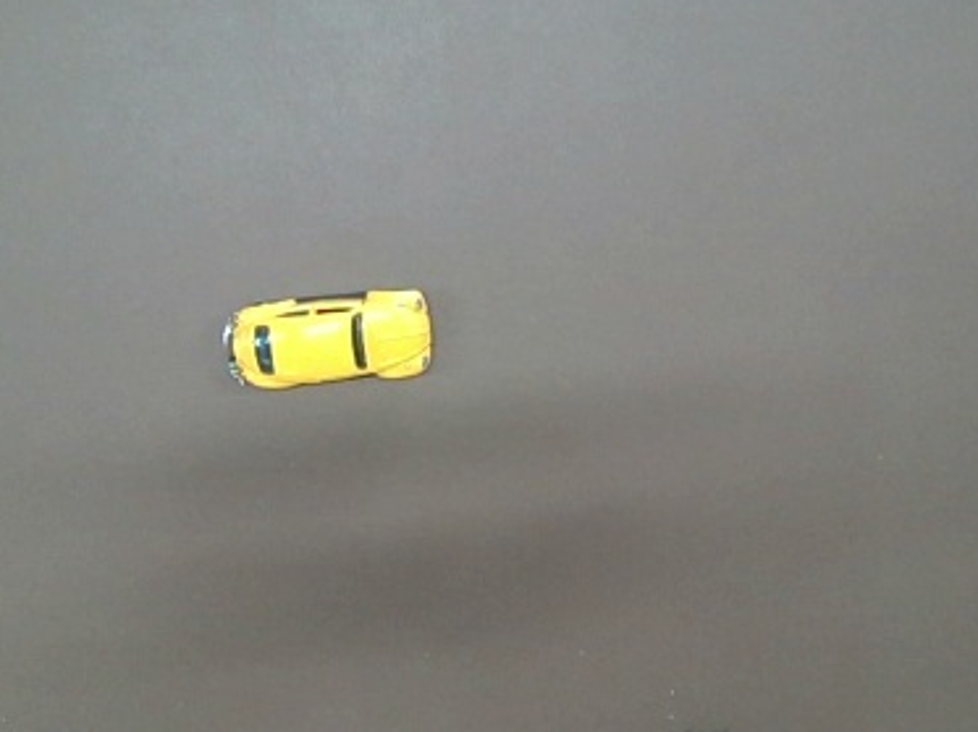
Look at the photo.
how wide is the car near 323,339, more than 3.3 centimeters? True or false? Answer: true
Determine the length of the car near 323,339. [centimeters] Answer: 10.9 centimeters
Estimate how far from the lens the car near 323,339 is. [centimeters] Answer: 53.3 centimeters
